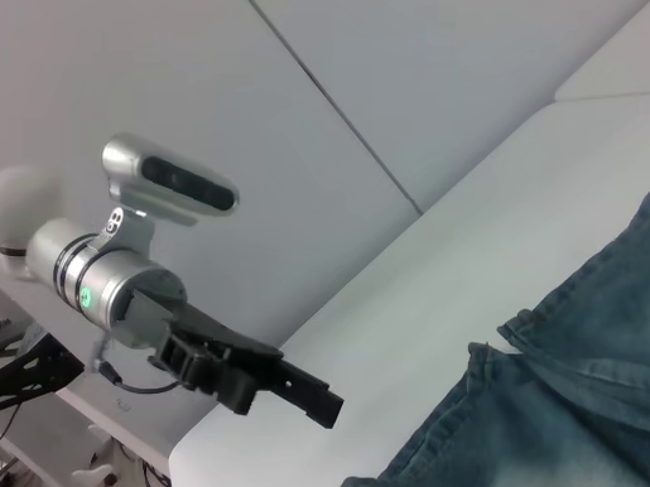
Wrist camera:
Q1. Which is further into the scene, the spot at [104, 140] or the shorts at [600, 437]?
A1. The spot at [104, 140].

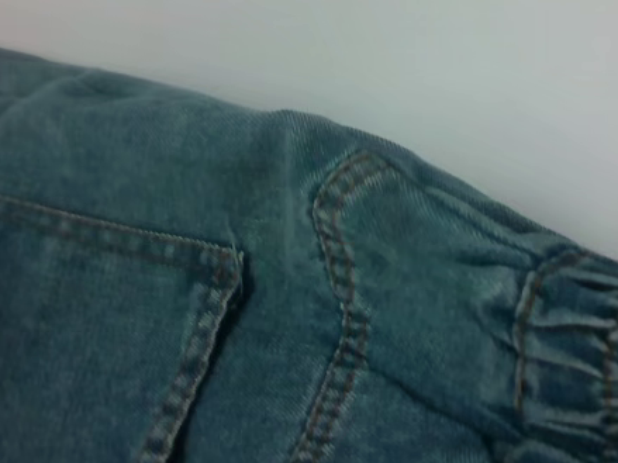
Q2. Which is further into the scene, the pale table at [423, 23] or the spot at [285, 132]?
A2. The pale table at [423, 23].

